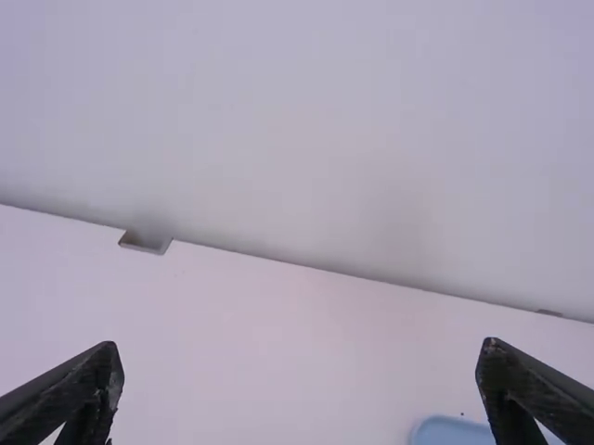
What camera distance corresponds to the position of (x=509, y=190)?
0.403m

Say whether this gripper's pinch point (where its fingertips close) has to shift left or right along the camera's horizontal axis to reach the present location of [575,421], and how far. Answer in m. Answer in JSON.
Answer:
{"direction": "right", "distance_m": 0.047}

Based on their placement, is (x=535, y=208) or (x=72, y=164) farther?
(x=72, y=164)

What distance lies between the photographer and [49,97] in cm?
41.5

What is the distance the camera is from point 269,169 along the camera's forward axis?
43.2 cm

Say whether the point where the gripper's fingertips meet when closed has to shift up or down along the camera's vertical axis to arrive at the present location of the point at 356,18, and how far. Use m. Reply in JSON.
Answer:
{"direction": "up", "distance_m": 0.219}

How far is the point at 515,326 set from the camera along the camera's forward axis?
476 mm

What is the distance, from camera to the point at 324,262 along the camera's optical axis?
51.8 centimetres

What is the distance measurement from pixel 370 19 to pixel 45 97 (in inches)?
14.56

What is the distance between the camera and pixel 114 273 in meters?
0.447

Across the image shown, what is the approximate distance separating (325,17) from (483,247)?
32.8cm

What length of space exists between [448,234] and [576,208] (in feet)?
0.450

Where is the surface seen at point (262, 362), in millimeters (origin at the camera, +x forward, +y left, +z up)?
(391, 39, -146)

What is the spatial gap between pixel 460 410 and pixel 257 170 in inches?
13.67

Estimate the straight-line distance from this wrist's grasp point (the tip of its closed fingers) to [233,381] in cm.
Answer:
31.0

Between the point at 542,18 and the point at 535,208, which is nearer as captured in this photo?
the point at 542,18

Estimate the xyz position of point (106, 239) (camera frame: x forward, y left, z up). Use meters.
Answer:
(0.487, 0.258, -0.017)

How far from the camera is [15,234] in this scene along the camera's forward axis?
0.470 meters

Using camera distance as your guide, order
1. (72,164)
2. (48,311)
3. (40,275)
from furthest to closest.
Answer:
(72,164) → (40,275) → (48,311)

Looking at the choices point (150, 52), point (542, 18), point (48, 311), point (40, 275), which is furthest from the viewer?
point (40, 275)

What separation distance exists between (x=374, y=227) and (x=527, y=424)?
15.33 inches

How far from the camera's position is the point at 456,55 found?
32.5 cm

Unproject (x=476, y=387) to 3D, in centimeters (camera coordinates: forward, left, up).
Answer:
(40.5, -20.0, -18.0)

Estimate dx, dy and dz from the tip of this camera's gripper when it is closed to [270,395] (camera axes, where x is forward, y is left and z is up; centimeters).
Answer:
(27.2, 2.9, -13.6)

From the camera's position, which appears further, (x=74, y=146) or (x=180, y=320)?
(x=74, y=146)

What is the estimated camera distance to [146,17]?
0.343 m
